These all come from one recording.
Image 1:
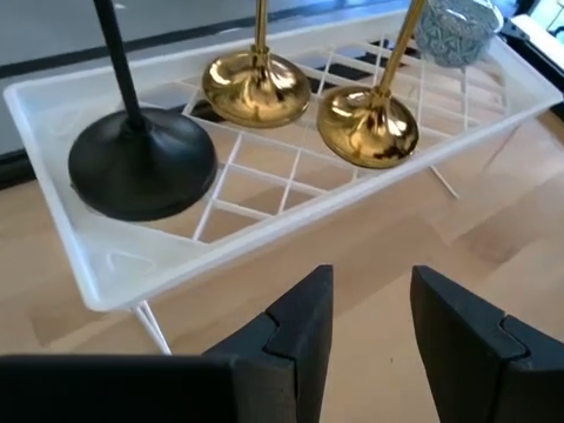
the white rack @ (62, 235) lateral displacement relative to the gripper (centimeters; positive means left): 12.7
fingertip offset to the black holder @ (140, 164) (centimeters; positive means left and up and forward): 10.1, 1.8, 7.6
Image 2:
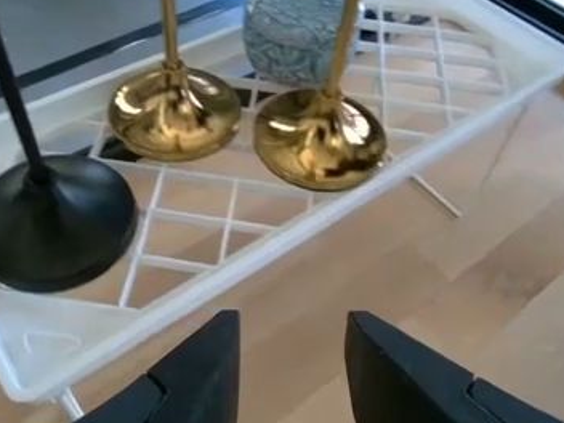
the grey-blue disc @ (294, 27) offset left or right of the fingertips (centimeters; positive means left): -1.4
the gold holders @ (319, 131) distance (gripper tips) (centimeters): 15.3
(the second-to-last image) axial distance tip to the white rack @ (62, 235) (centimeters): 5.1
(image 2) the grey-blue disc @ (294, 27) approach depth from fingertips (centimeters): 17.7
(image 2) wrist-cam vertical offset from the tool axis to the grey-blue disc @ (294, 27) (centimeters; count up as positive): 6.8
